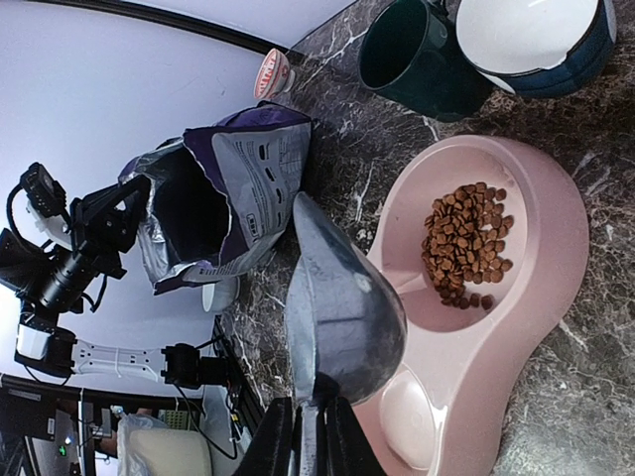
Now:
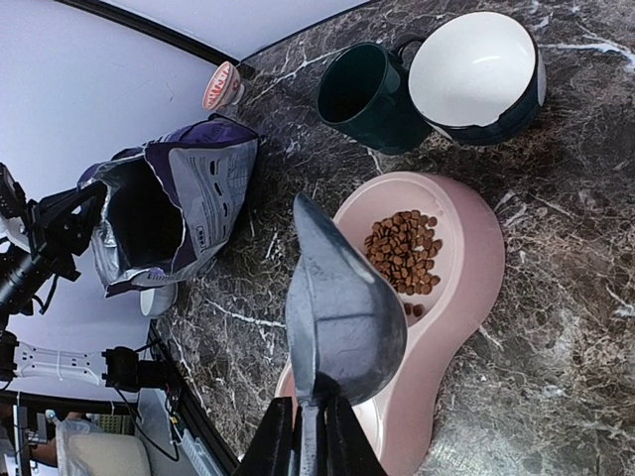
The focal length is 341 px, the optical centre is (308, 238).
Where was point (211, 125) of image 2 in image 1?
[260, 111]
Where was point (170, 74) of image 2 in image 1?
[219, 68]
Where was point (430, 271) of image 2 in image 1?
[500, 254]
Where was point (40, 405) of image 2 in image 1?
[104, 400]
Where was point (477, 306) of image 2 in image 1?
[557, 296]
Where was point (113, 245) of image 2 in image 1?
[161, 240]
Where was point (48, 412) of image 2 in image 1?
[114, 407]
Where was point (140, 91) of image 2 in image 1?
[190, 88]
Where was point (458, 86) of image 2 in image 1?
[515, 34]
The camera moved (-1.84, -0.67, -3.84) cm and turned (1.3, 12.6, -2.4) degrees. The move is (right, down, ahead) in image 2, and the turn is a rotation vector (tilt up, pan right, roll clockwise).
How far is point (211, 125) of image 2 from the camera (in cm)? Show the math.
Match in image 1: (260, 111)
Lens distortion: too large to triangulate
Depth ≈ 46.9 cm
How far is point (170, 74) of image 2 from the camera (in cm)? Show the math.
Match in image 1: (219, 68)
Lens distortion: too large to triangulate
Depth ≈ 74.5 cm
